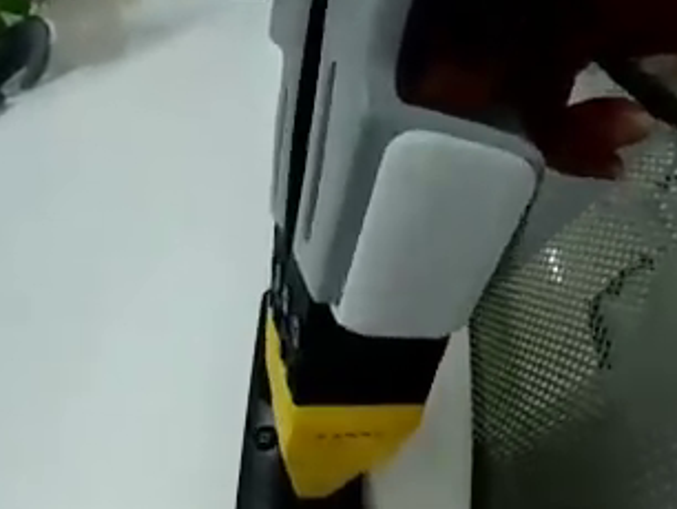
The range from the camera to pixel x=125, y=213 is 24.2 centimetres.
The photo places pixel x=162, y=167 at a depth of 28.0 centimetres.
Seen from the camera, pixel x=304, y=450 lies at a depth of 9.0 centimetres.
